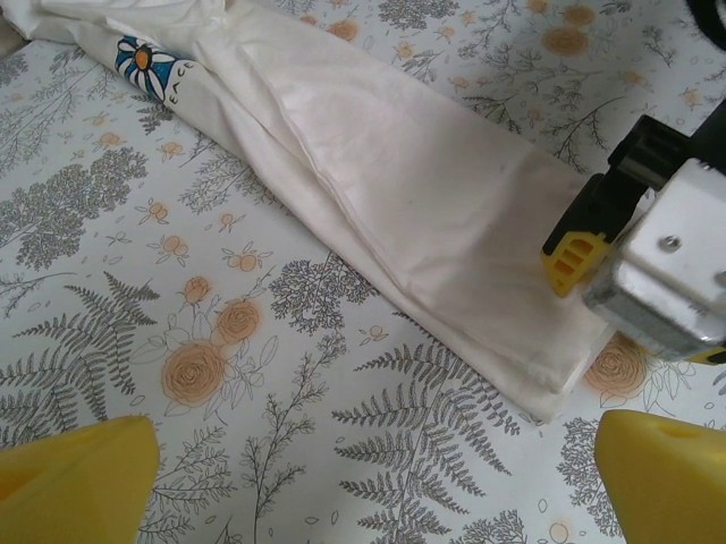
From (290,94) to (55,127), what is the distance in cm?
20.9

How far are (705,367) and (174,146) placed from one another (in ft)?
1.33

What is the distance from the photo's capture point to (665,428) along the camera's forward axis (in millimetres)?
81

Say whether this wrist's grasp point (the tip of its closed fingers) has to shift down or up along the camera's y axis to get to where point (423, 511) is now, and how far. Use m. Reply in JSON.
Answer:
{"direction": "down", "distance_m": 0.092}

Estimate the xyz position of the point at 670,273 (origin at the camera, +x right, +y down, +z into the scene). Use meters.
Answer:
(0.101, 0.000, 0.145)

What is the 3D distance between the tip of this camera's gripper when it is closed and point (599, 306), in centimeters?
11.3

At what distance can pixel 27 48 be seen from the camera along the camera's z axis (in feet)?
1.43

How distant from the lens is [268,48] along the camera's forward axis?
405mm

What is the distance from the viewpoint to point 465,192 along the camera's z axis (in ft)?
1.06

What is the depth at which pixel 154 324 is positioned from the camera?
0.29 metres

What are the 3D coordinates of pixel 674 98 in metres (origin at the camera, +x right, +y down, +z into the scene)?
(0.247, -0.140, 0.351)

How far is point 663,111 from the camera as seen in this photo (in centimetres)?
34.6

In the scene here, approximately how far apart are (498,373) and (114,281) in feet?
0.87

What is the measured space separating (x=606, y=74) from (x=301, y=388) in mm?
353

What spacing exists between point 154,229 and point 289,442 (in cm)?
18.6

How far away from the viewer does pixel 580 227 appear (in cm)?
21.3

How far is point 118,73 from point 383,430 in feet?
1.27

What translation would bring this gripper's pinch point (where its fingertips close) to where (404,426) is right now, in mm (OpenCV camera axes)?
(20, 53, 158)

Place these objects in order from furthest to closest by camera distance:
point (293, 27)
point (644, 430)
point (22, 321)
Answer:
point (293, 27)
point (22, 321)
point (644, 430)

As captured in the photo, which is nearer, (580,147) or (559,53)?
(580,147)

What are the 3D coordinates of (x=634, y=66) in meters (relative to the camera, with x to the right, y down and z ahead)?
(0.227, -0.175, 0.370)

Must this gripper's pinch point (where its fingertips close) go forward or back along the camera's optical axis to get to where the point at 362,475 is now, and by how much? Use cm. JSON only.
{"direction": "forward", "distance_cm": 14.7}

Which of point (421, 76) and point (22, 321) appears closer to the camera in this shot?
point (22, 321)

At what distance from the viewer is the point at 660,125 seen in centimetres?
20.8

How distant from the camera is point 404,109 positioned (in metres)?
0.36

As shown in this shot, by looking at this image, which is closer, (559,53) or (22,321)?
(22,321)

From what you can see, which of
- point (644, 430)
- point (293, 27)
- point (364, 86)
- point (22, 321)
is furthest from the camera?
point (293, 27)
